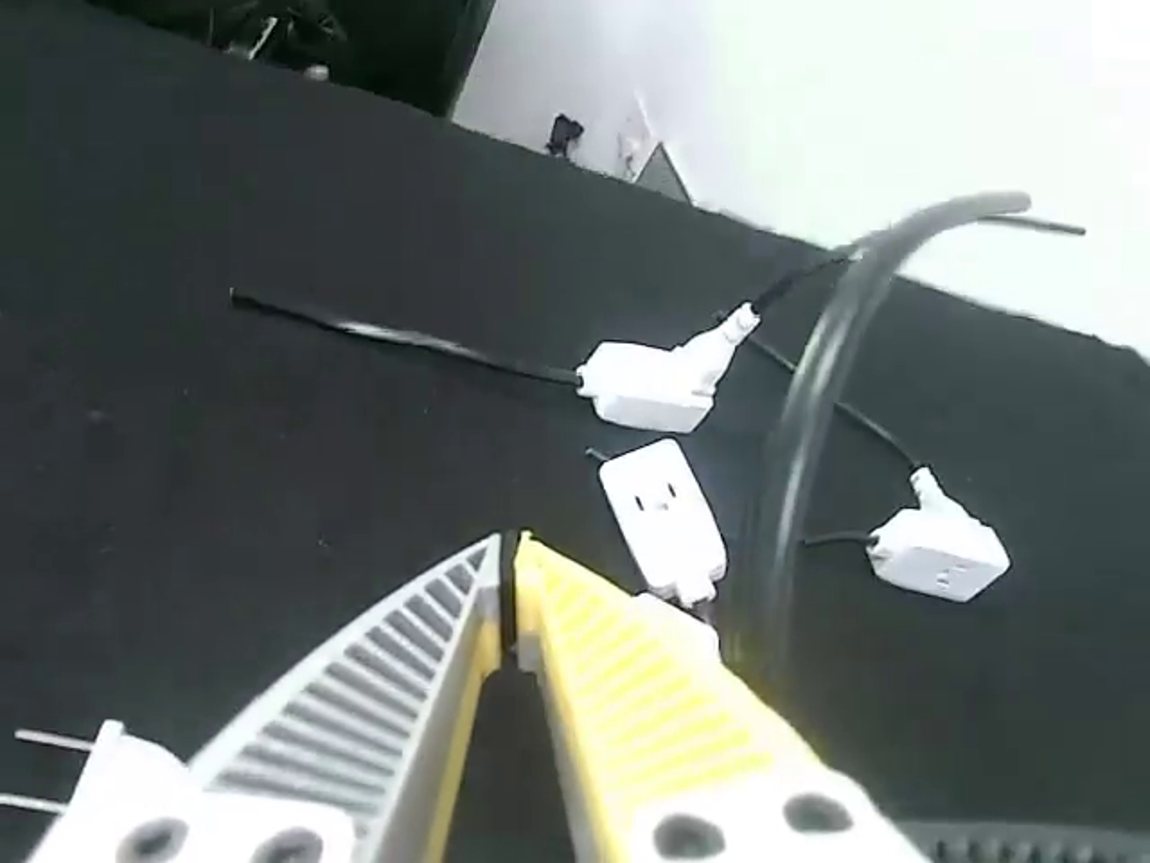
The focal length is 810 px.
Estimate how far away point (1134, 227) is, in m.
0.685
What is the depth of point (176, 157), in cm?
32.4
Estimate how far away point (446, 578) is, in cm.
11.4
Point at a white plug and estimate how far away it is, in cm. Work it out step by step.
Position in the image: (931, 549)
Edges: (894, 514), (977, 592)
Apparent span = √((977 - 894)² + (592 - 514)²) = 114 px
True span ≈ 4.9 cm
Depth = focal length × true span / apparent span = 810 × 4.9 / 114 = 34.8 cm
